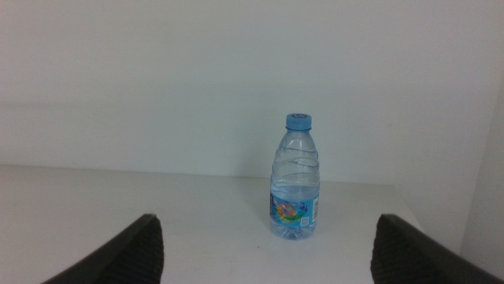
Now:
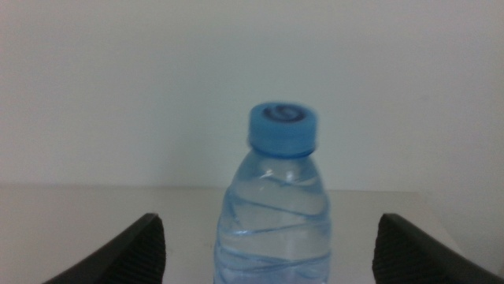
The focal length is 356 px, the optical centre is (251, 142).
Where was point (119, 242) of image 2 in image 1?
on the gripper
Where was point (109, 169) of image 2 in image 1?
[212, 166]
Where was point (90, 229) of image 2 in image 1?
[206, 192]
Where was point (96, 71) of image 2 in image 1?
[212, 111]
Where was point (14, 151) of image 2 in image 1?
[163, 154]
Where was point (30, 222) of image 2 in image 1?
[175, 188]
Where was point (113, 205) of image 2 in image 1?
[215, 184]
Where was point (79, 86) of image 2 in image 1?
[202, 119]
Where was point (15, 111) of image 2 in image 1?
[168, 132]
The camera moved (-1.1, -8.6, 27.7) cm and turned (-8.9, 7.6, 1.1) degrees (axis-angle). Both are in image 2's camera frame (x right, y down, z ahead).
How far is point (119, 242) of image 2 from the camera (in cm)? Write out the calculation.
In image 1: it moves with the camera, so can't triangulate
Depth by eye: about 9.3 cm
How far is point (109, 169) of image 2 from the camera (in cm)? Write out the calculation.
In image 1: (212, 166)
Lens distortion: small
Corrected for the turn = (212, 166) rotated by (8.9, -7.6, -1.1) degrees = (163, 112)
Disparity in y = 112 - 169 = -57 px
Pixels from centre = 112 - 142 = -30 px
Depth = (focal length * move down - pixels from centre * move ahead) / disparity = (356 * (-8.6) - (-30) * 27.7) / (-57) = (-3061.6 - (-831)) / (-57) = -2230.6 / (-57) = 39.1 cm
